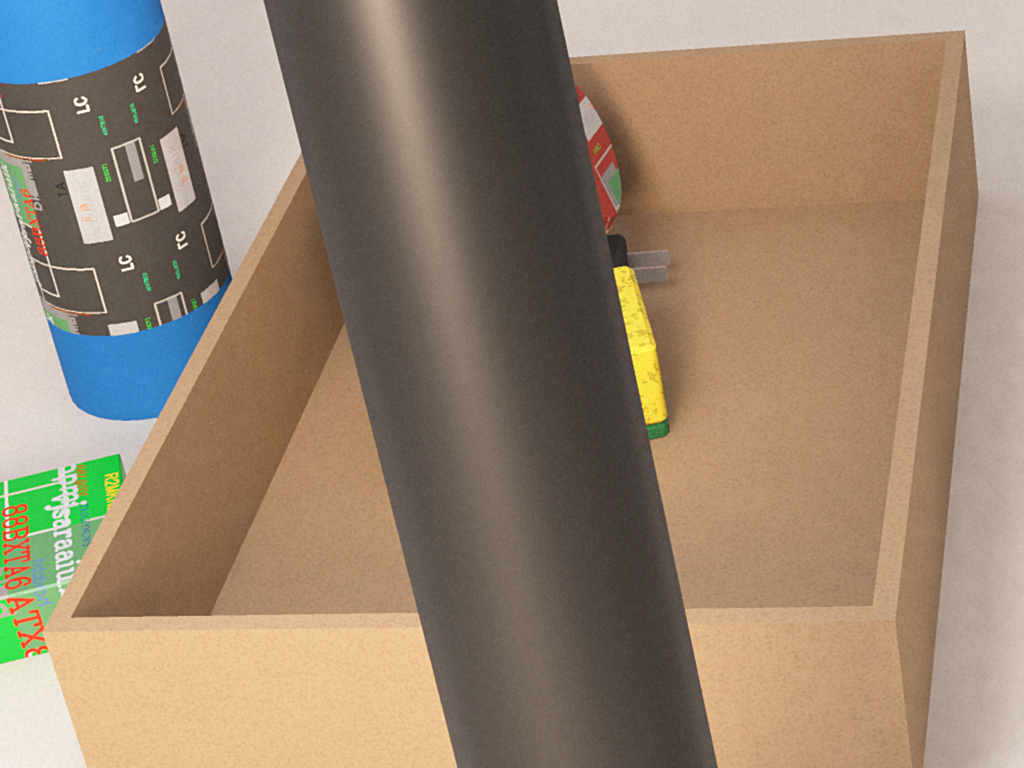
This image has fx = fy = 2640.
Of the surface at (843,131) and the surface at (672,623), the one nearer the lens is the surface at (672,623).
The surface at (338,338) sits 107 centimetres from the camera.
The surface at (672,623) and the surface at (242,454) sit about 49 centimetres from each other.
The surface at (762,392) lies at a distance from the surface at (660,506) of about 50 centimetres.
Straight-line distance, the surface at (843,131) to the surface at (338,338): 22 centimetres.
